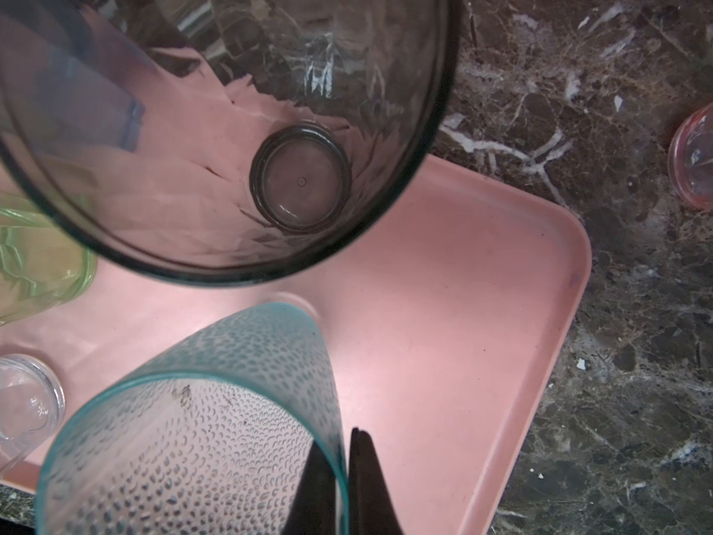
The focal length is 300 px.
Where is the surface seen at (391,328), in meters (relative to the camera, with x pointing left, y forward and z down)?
(-0.022, 0.197, 0.038)

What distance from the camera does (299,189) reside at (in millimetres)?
185

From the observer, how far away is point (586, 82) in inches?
7.80

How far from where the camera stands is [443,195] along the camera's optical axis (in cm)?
19.3

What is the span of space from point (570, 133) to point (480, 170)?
0.059 metres

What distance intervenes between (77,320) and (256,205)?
0.447 ft

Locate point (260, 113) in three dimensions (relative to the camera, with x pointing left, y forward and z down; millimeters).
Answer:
(58, 180, -86)

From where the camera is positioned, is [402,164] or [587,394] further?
[587,394]

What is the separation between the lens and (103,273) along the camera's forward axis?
0.597ft

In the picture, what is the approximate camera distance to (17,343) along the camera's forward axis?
0.593 ft

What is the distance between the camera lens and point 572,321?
0.685 ft

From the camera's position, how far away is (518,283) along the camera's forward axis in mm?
200

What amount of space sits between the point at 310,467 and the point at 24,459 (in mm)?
228

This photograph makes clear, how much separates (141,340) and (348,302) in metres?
0.137

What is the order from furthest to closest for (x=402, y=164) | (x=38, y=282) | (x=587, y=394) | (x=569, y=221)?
(x=587, y=394)
(x=569, y=221)
(x=38, y=282)
(x=402, y=164)

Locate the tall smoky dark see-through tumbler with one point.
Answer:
(201, 138)

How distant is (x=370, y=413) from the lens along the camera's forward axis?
0.657 feet

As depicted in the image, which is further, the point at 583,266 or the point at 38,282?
the point at 583,266
